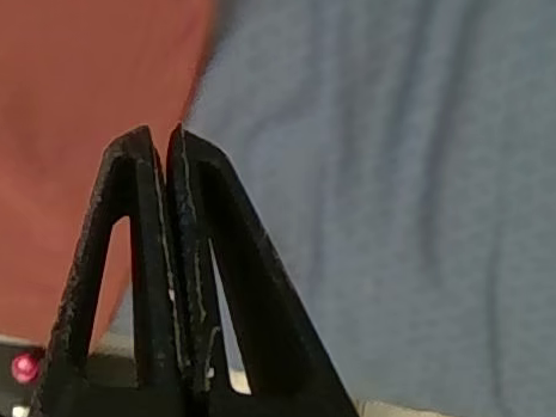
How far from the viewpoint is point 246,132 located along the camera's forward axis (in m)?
0.280

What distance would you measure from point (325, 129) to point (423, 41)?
42 mm

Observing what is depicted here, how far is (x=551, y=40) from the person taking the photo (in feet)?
0.848

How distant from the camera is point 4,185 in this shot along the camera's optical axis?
0.970ft

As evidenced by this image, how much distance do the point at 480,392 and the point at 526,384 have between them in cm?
1.6

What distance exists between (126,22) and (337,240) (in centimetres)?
11.0

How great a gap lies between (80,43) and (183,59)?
41 mm

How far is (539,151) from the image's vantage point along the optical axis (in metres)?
0.270

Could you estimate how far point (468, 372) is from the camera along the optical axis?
0.309m

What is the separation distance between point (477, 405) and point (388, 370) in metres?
0.036

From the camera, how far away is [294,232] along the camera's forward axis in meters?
0.289

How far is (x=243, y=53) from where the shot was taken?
27.3 centimetres

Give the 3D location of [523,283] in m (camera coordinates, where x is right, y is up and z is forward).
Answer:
(0.080, -0.025, 0.289)

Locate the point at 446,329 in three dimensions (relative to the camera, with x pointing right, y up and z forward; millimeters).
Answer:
(58, -43, 300)

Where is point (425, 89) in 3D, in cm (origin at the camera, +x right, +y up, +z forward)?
(4.6, 3.9, 26.8)

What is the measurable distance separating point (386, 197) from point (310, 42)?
0.059 metres

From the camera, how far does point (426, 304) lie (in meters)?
0.296

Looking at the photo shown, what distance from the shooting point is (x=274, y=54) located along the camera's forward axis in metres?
0.272
